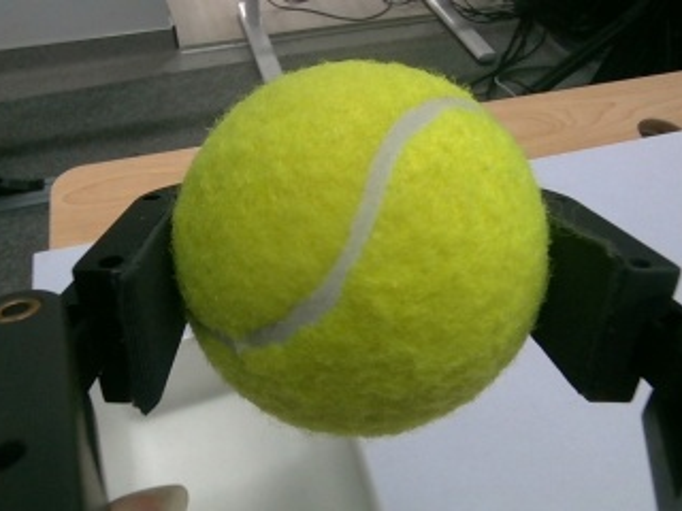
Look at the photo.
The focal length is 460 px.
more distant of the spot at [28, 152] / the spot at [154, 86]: spot at [154, 86]
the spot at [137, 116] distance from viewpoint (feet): 4.6
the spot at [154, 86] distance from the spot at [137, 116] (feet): 0.5
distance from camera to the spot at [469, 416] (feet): 0.8
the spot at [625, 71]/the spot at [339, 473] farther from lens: spot at [625, 71]
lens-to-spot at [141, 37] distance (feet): 5.1
